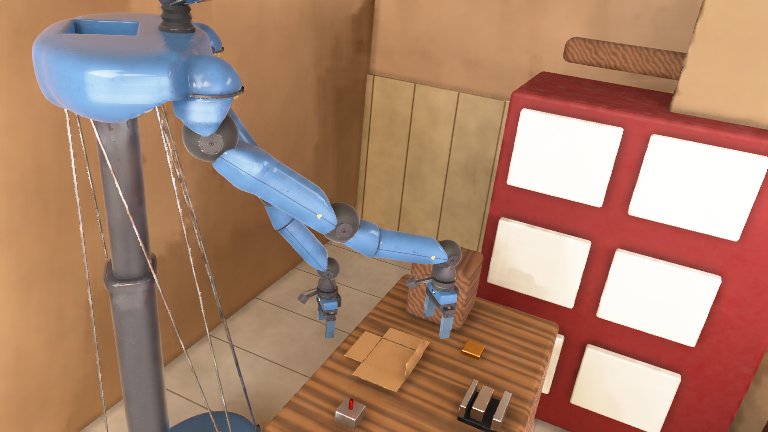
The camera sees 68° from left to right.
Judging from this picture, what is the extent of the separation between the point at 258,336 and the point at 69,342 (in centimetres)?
98.8

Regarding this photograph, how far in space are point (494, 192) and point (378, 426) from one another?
1.141 m

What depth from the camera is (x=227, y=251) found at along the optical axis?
9.570 feet

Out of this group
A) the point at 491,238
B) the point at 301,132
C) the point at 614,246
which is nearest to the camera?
the point at 614,246

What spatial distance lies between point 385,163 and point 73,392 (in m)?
2.400

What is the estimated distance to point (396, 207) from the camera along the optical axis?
4.095m

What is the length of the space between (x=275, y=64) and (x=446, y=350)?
176.1cm

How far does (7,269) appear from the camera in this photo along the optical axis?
184.7 cm

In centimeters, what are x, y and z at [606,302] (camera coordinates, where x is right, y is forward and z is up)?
(86.3, 221.3, -33.6)

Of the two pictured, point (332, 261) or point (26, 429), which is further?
point (26, 429)

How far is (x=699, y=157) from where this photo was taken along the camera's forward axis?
6.208 feet

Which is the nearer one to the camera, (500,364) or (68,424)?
(500,364)

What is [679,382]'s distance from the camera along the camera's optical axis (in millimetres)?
2203

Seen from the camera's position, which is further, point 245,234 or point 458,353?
point 245,234

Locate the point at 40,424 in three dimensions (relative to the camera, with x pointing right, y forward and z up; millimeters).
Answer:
(-1284, 2132, -779)

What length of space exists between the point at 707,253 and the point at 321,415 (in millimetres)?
1476

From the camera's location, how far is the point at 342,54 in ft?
11.323

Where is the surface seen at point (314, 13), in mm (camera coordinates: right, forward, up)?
(-373, 3061, 1087)

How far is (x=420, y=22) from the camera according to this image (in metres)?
3.569

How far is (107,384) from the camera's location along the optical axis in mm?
2393

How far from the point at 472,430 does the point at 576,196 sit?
1.007 meters

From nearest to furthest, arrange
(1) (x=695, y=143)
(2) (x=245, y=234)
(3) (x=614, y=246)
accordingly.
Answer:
1. (1) (x=695, y=143)
2. (3) (x=614, y=246)
3. (2) (x=245, y=234)

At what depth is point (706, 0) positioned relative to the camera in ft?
6.227
